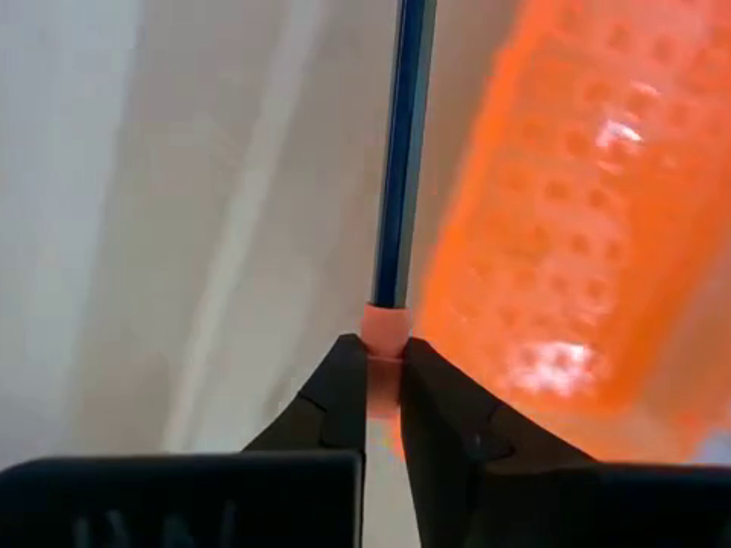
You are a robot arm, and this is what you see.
Straight-line distance, the thin blue pencil seen at (x=402, y=152) to the point at (x=325, y=72): 90 millimetres.
The point at (x=185, y=105) lies at roughly 173 millimetres from the camera.
Measured from the camera, the thin blue pencil seen at (x=402, y=152) is 97 millimetres away.
The photo places the point at (x=690, y=224) at a depth of 190 millimetres.
The z-distance from the camera to the point at (x=325, y=72) is 171 millimetres.
The distance from the camera to the point at (x=715, y=349) comes out to 206 millimetres.
The range from the camera to the point at (x=478, y=299) is 192 millimetres.
The distance from the camera to the point at (x=664, y=446) comes out to 217 millimetres.
